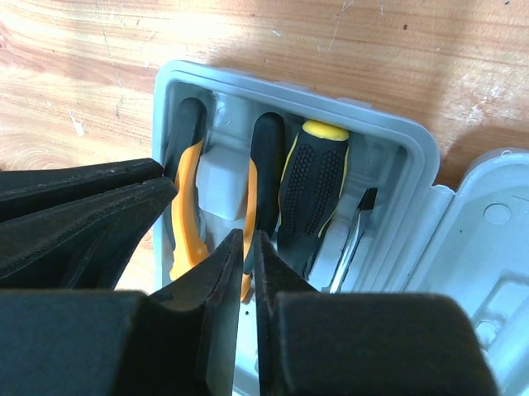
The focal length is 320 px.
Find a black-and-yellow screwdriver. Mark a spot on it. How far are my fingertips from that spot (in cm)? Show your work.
Where the fingertips would meet: pixel (248, 238), depth ≈ 14.9 cm
Black-and-yellow screwdriver: pixel (318, 186), depth ≈ 12.2 cm
Forward = object depth − fingertip depth = 12.2 − 14.9 = -2.7 cm
Right of the fingertips ≈ 2.8 cm
Down from the fingertips ≈ -2.3 cm
Straight-line distance = √(forward² + right² + down²) = √((-2.7)² + 2.8² + (-2.3)²) = 4.5 cm
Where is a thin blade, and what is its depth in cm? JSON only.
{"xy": [355, 235], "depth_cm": 13.1}
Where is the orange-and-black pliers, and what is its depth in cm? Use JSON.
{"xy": [188, 199], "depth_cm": 15.8}
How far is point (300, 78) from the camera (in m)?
0.137
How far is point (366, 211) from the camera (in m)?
0.129
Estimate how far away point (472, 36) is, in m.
0.106
